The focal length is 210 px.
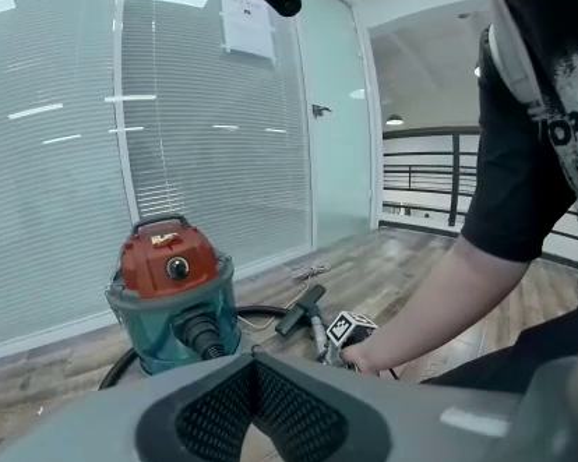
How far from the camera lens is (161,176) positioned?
81.0 centimetres

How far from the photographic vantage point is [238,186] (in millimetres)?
1115

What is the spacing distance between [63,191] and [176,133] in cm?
54.1

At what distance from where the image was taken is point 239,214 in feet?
3.760

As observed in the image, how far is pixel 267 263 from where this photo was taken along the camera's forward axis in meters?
1.285

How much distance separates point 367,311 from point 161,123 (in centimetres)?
119.8

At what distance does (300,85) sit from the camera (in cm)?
134.9

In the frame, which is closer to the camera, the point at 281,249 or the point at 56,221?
the point at 56,221

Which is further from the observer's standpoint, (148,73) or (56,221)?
(148,73)

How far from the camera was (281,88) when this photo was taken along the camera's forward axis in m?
1.233

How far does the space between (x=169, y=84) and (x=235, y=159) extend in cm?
49.1

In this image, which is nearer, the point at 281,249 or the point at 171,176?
the point at 171,176

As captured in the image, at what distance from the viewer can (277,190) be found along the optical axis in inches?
51.81

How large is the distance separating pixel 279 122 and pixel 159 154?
0.764 meters

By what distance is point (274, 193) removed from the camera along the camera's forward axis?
1304mm

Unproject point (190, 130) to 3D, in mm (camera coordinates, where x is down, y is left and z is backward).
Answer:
(-488, 442, -879)

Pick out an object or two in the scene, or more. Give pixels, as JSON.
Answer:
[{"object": "machine", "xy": [171, 296]}]

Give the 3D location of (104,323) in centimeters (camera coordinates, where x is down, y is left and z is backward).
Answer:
(40.2, 81.3, -65.1)
